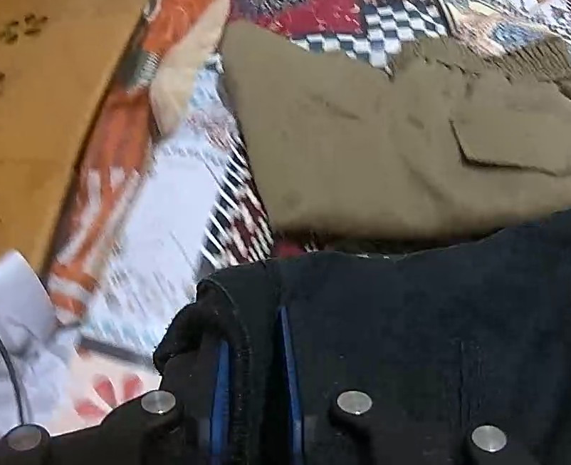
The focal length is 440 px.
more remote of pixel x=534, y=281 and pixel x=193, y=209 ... Pixel x=193, y=209.
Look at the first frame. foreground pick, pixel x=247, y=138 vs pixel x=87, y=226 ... Pixel x=247, y=138.
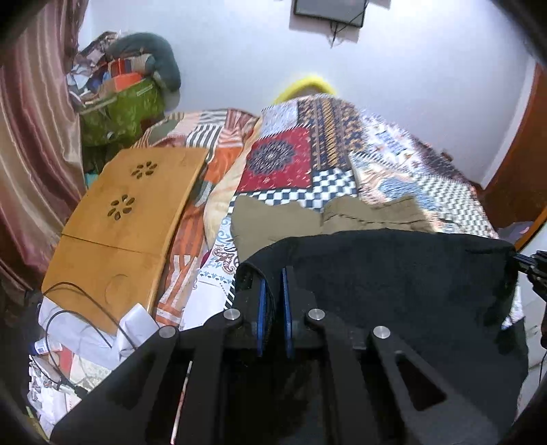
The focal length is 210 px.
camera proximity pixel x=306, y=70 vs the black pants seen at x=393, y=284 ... The black pants seen at x=393, y=284.
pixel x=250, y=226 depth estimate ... 280 mm.
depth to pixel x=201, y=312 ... 212 mm.
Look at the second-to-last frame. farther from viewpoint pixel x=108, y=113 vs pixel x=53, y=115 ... Pixel x=108, y=113.
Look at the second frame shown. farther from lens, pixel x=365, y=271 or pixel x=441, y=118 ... Pixel x=441, y=118.
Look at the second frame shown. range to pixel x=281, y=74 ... 1078 mm.
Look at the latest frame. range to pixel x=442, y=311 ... 143 mm.
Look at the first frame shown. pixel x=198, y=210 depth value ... 230 mm.
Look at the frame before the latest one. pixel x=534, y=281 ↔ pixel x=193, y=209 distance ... 174 mm.
